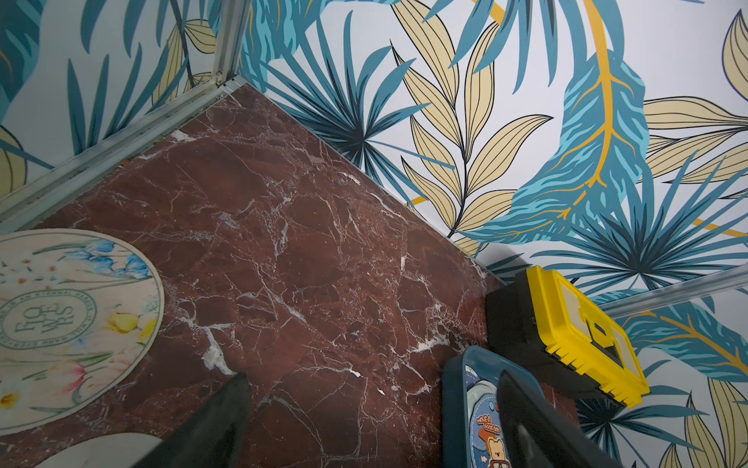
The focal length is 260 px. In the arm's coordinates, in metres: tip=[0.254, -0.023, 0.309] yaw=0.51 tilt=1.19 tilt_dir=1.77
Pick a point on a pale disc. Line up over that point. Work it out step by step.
Pale disc: at (101, 449)
Going straight down, the gripper lands at: (212, 414)
Offset right in the picture ≈ -0.082 m
Offset up in the picture ≈ -0.028 m
Picture right, in the arm's axes = (cos(yaw), sin(yaw)) = (cos(0.51), sin(0.51)) = (0.873, 0.488)
Picture up, in the arm's axes = (-sin(yaw), cos(yaw)) = (-0.488, 0.873)
Move = offset right * picture right + offset up * picture up = -0.082 * (0.873, 0.488) + (-0.028) * (-0.488, 0.873) = (-0.058, -0.064) m
New position = tip + move = (0.254, -0.023) + (-0.058, -0.064) = (0.196, -0.087) m
Length of the move = sqrt((-0.058)^2 + (-0.064)^2) = 0.086 m
Lined up already (within 0.02 m)? 0.086 >= 0.02, so no
